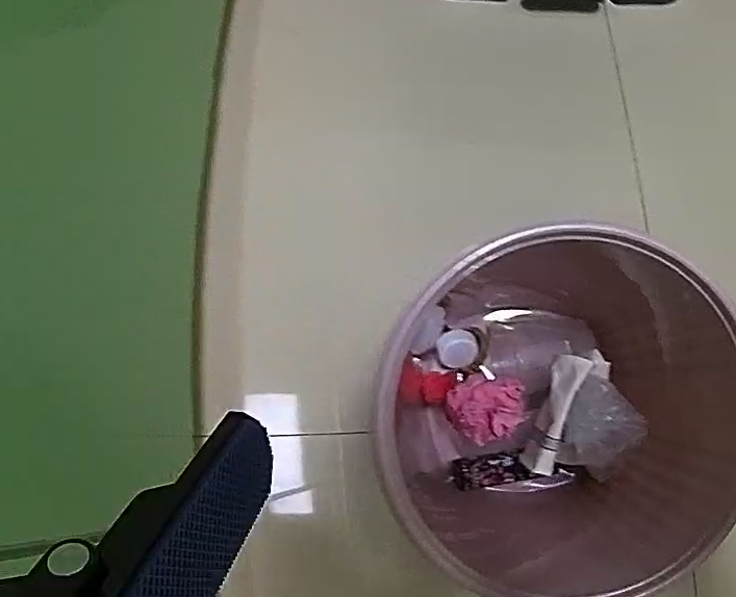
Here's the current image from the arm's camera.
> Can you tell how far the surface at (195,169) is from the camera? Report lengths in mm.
600
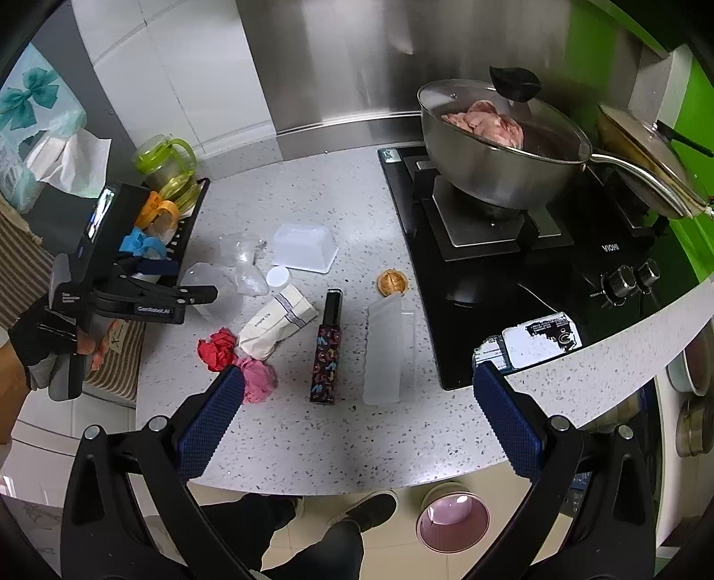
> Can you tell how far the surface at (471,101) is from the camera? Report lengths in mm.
321
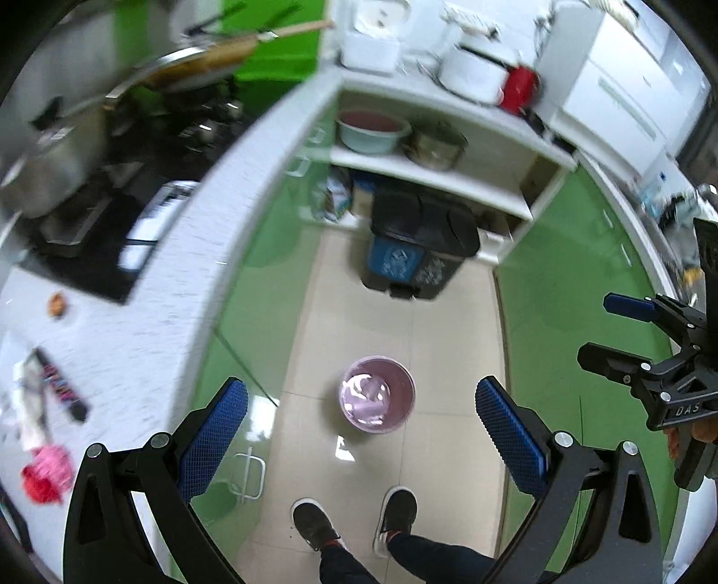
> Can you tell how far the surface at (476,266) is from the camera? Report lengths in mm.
1401
